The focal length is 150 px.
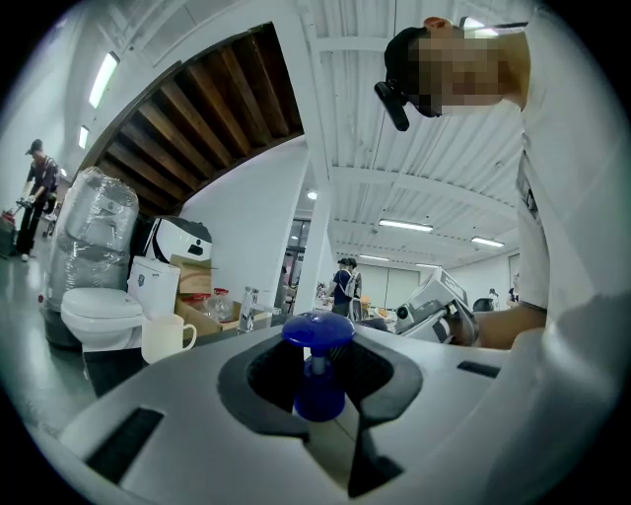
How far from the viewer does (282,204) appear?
1.441 m

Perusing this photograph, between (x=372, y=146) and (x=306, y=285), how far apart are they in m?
2.101

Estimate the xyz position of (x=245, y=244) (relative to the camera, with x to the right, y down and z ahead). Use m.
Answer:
(-0.675, -0.075, 1.369)

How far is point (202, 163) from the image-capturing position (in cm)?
134.5

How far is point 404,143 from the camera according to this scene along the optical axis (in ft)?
4.814

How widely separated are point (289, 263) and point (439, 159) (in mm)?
5545

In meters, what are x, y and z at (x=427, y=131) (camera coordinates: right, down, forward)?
(1.302, -1.403, 1.201)

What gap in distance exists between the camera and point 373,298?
4.701m

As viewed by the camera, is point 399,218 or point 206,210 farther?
point 399,218

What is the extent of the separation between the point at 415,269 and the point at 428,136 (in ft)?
15.118

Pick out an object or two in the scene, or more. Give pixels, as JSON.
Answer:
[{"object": "blue soap dispenser", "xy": [320, 392]}]

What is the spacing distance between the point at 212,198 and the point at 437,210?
393.8cm

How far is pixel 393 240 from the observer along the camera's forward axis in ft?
13.885

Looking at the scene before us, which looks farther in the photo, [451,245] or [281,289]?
[451,245]

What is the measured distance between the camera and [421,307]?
0.171 meters

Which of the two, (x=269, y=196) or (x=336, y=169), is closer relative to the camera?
(x=269, y=196)

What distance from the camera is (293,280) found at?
577.5cm

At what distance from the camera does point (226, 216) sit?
1488 mm
